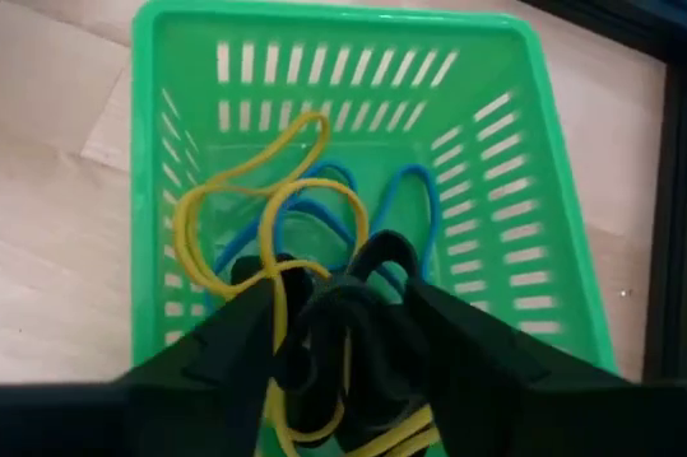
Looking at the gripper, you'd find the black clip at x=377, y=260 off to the right in this shot.
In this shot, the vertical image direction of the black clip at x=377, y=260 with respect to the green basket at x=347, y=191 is down.
